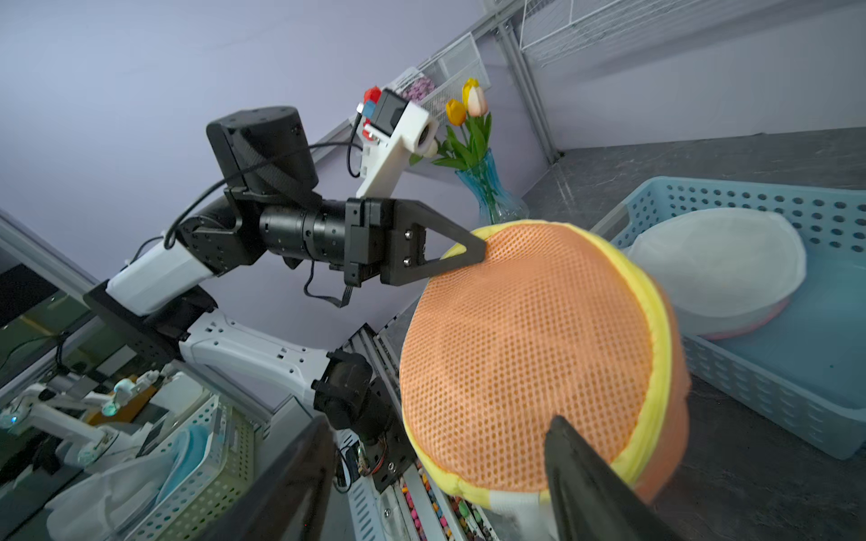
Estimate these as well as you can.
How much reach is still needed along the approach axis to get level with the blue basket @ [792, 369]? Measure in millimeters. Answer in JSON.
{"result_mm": 157}
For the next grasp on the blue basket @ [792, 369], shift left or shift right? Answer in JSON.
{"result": "right"}
